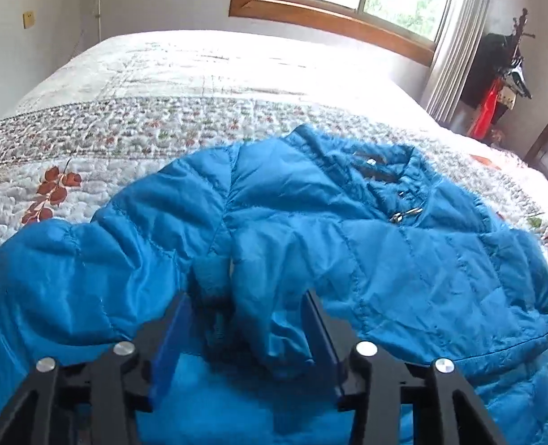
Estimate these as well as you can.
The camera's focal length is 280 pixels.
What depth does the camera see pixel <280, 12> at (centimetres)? It's 131.2 cm away.
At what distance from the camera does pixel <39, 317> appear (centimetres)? Depth: 10.8 cm.
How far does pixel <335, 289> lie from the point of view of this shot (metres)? Close to 0.153 m.
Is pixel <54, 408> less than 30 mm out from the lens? Nope
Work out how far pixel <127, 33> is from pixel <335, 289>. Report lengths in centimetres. The distance is about 178.2 cm.
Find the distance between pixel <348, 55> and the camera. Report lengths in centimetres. 84.4 cm from the camera.
